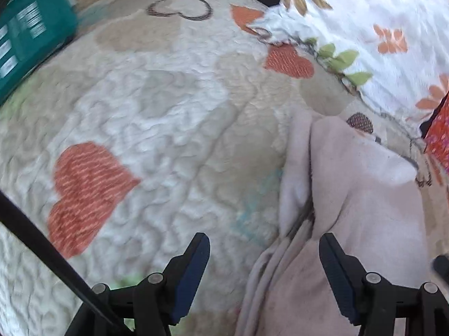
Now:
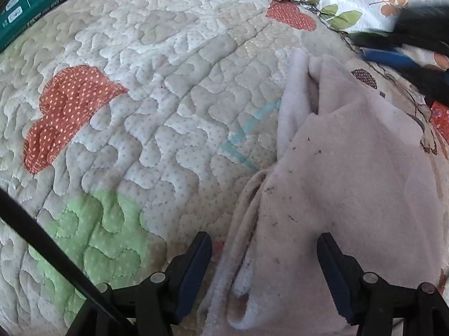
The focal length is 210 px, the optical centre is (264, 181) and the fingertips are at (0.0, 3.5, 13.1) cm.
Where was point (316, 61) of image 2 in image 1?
[313, 116]
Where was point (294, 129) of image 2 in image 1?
[294, 201]
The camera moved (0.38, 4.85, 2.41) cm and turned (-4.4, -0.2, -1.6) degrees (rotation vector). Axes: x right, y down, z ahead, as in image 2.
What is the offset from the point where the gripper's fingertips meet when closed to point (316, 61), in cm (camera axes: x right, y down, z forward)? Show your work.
Match in image 1: (313, 116)
Lens distortion: too large to triangulate
Estimated depth ≈ 19.8 cm
Right of the camera ≈ 5.6 cm
Down from the camera ≈ -13.2 cm
Offset = (right, down, depth) − fingertips = (5.6, -13.2, 19.8) − (0.0, 3.5, 13.1) = (5.6, -16.7, 6.7) cm
If I closed now, would that point be between the fingertips? no
